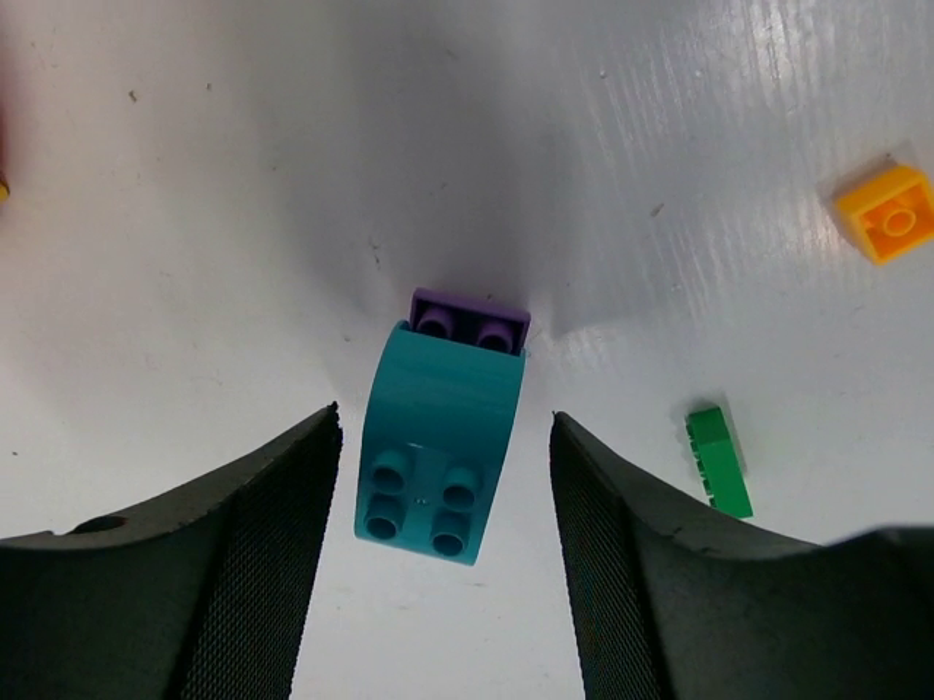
### Which side of the frame should the small orange brick near <885, 212> be slid toward to align with the gripper?
left

### From the gripper's fingertips, which is farther away: the small purple brick near <467, 318> or the small green brick near <718, 461>?
small green brick

### Look at the small orange brick near <885, 212>: is the teal arched plastic block near <435, 438> to its left or its right in the photo?
left

### Answer up or down. In the frame, which way is the small orange brick near <885, 212> from the teal arched plastic block near <435, 438>?
up

